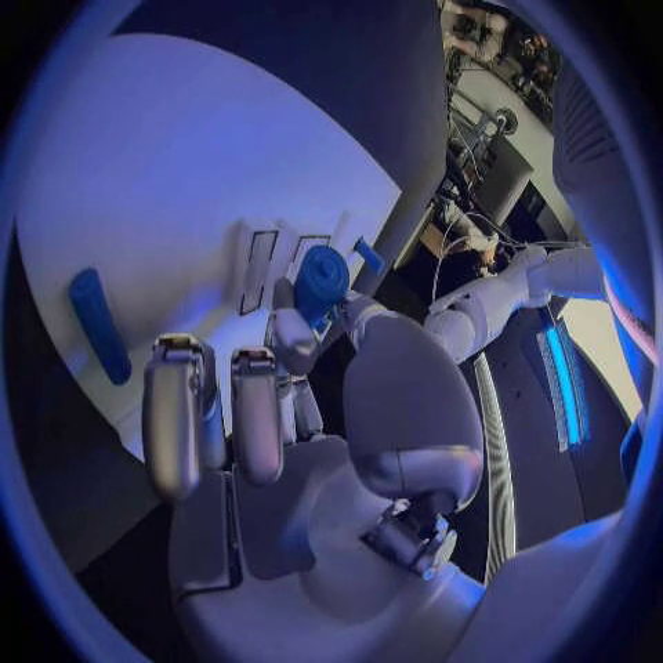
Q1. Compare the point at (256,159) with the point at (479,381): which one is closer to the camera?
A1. the point at (256,159)

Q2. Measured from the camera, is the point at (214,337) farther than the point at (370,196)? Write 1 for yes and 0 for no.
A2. 0

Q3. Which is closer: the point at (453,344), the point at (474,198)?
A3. the point at (453,344)

